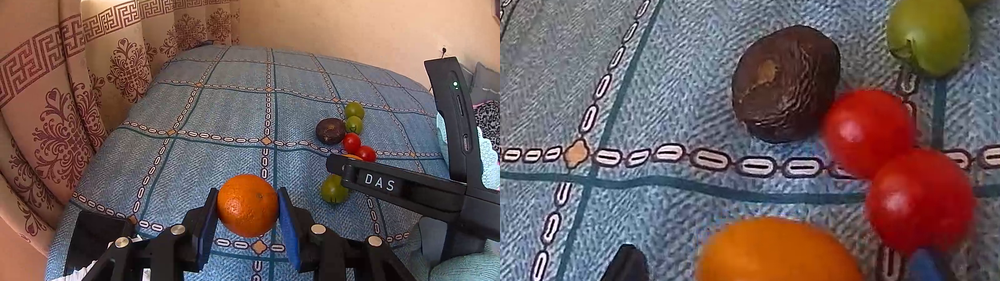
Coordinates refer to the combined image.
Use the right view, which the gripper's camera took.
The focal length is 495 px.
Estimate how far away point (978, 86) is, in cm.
15.4
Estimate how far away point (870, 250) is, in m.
0.138
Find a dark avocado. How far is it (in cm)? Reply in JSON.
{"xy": [785, 81], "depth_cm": 15.1}
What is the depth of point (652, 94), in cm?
19.9
